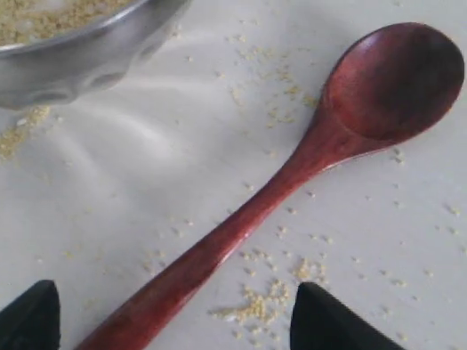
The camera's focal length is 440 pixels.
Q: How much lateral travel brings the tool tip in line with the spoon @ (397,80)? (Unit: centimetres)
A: right: 8.5
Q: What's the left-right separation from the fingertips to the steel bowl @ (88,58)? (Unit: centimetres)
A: left: 2.4
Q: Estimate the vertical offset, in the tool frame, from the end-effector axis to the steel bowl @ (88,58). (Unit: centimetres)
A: up: 6.5
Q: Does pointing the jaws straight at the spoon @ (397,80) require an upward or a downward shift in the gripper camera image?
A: up
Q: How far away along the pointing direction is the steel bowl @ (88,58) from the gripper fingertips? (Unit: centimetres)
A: 2.0
